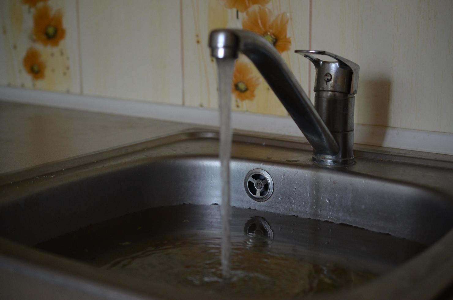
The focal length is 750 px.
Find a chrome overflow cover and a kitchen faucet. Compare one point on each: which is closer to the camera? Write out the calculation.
Chrome overflow cover: pixel (258, 185), depth ≈ 79.6 cm
Kitchen faucet: pixel (293, 97), depth ≈ 69.9 cm
Compare the depths: 69.9 < 79.6
Closer: kitchen faucet
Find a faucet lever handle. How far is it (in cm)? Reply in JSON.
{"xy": [335, 71], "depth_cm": 73.9}
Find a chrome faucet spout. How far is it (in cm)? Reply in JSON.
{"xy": [277, 82], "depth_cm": 68.7}
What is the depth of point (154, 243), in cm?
71.8
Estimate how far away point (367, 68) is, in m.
0.83
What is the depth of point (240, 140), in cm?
90.6
